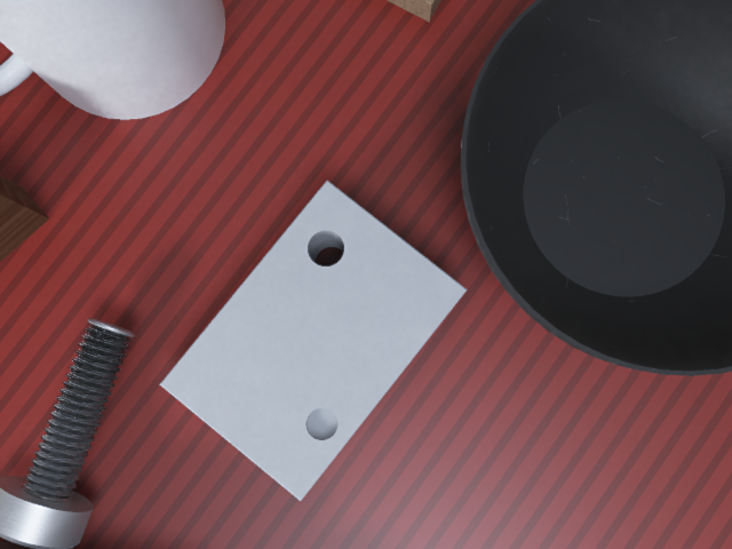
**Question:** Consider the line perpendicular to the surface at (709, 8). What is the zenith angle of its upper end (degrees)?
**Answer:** 71

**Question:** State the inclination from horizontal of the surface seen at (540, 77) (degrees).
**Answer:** 56

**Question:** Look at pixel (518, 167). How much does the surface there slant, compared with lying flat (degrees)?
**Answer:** 46

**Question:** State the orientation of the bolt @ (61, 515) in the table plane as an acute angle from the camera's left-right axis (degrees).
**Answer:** 70

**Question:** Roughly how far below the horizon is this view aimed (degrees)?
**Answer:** 83

